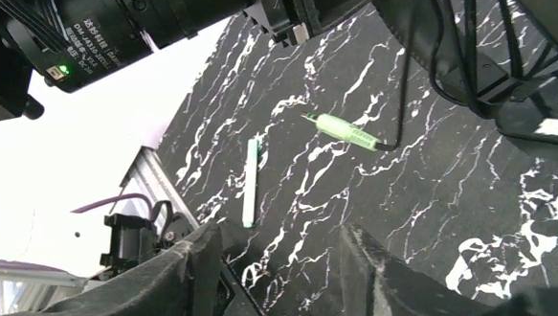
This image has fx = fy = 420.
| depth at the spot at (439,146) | 15.4 in |
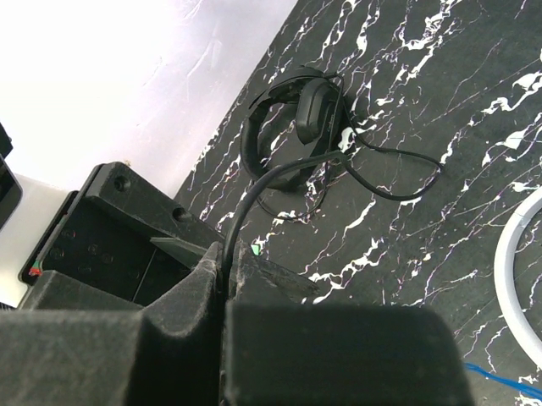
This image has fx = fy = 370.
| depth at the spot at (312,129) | 18.5 in |
